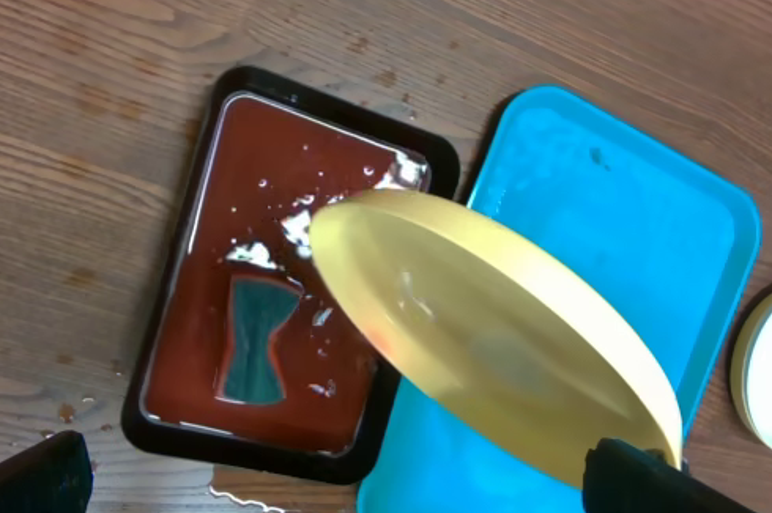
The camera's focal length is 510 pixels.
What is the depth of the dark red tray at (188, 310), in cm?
38.1
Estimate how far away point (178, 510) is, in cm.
39.1
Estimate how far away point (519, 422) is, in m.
0.24
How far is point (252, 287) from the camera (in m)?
0.37
